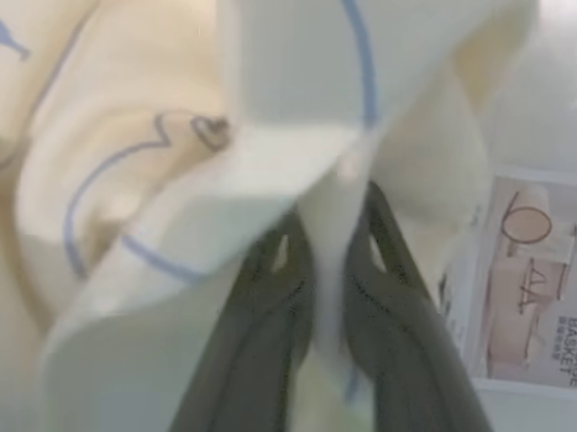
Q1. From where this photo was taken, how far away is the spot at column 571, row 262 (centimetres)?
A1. 16.9 centimetres

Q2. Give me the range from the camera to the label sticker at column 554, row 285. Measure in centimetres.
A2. 17.1 centimetres

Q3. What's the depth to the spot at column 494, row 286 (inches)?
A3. 6.7 inches

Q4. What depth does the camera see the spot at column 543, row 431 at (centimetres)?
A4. 18.2 centimetres

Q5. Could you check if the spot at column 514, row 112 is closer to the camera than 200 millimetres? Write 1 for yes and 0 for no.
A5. 1

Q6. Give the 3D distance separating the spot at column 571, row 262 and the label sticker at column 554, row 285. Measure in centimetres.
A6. 0.8 centimetres

